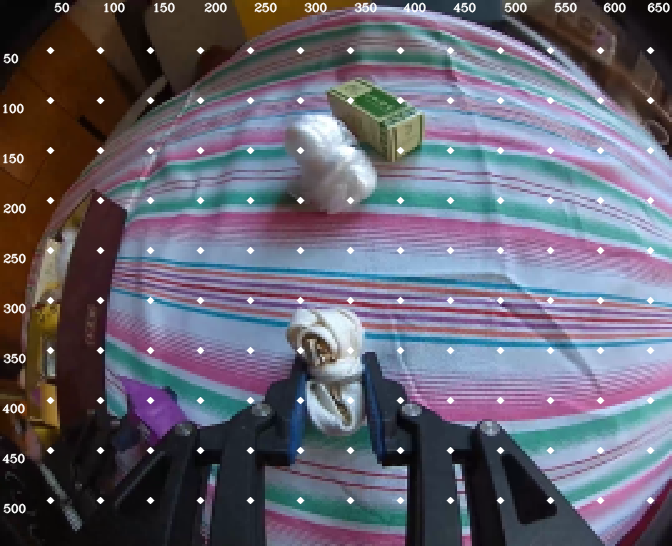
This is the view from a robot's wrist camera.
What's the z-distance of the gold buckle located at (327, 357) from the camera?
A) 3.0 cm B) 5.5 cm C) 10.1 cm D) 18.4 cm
C)
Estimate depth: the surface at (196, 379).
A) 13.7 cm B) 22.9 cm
A)
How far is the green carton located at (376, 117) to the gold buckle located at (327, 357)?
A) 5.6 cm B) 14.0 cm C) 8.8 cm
B)
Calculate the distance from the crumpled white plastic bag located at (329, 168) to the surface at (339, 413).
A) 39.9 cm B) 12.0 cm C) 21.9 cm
B)
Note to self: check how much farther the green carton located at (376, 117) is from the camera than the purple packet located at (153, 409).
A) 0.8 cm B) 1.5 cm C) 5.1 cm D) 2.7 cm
D)
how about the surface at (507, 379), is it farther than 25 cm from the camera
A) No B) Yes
A)
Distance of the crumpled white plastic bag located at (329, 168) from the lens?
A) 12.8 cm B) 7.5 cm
A)
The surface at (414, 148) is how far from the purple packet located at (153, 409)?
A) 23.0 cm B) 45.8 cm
A)
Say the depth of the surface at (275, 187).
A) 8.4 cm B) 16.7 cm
B)
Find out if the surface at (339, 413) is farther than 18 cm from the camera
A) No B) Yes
A)
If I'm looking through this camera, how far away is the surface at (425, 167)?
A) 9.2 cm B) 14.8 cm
B)
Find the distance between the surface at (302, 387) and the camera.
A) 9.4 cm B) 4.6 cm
A)
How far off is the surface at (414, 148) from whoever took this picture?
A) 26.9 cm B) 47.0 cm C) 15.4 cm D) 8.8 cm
C)
